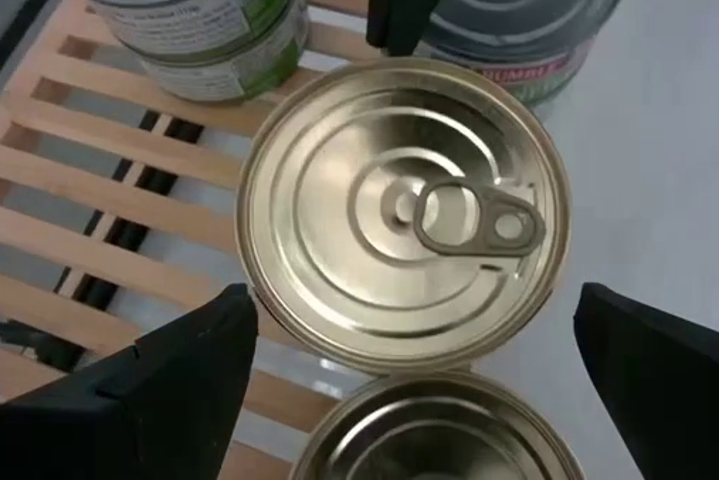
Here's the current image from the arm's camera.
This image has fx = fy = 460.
how far ahead of the gripper tips is the grey-topped can at (185, 13) along its axis
roughly 82 mm
Find the gripper-frame vertical offset from the pointing axis to the grey-topped can at (185, 13).
up 72 mm
Lateral shift needed to align the end effector with the grey-topped can at (185, 13)?
left 77 mm
